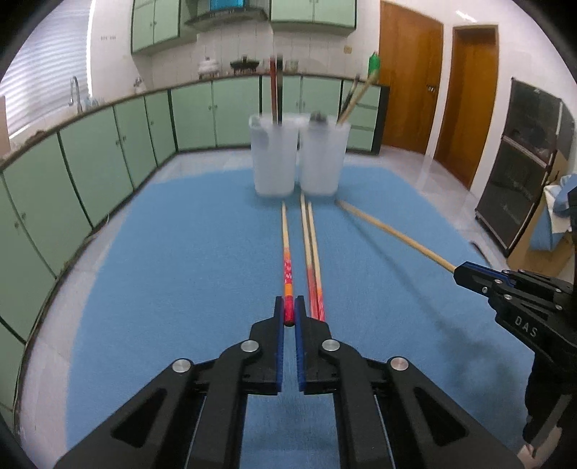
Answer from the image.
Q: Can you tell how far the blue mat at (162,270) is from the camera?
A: 23.4 cm.
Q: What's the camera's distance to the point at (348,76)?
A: 187.8 cm.
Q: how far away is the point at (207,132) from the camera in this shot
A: 191.1 cm.
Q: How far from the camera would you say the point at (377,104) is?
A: 164.9 cm.
